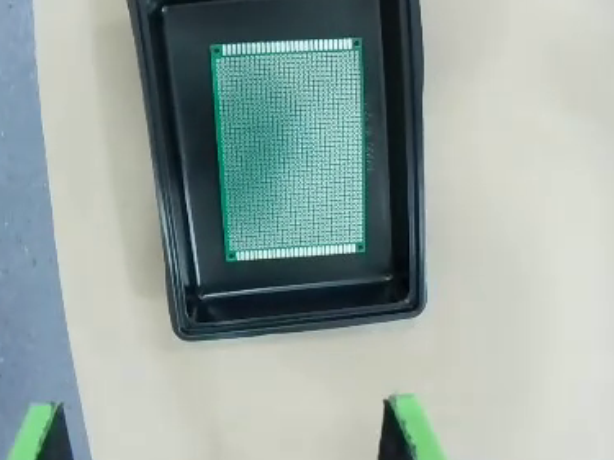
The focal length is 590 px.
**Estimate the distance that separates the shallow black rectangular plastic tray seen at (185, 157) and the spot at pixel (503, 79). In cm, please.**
That's roughly 18.5 cm.

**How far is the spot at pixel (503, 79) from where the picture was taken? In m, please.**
0.319 m, roughly.

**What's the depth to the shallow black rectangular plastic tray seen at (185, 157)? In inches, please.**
The depth is 12.1 in.

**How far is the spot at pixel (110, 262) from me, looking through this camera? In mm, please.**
Approximately 326 mm.

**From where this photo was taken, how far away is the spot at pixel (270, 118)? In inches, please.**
Roughly 12.1 in from the viewpoint.

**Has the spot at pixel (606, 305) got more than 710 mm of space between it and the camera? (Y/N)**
N

